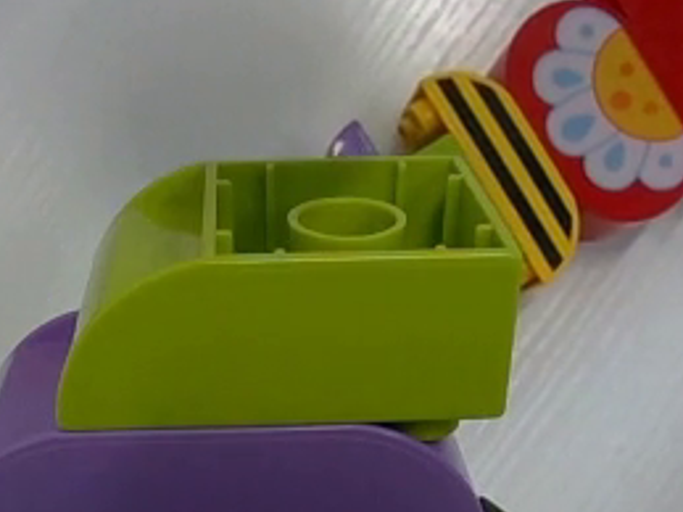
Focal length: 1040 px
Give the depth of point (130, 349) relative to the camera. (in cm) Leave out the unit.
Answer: 10.3
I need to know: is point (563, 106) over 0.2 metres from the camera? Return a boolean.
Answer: true
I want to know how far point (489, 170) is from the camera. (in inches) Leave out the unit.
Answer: 11.0
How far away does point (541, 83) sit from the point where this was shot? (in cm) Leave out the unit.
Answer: 28.4
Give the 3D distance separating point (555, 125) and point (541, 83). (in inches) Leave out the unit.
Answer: 0.5
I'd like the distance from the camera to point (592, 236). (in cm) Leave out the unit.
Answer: 29.4
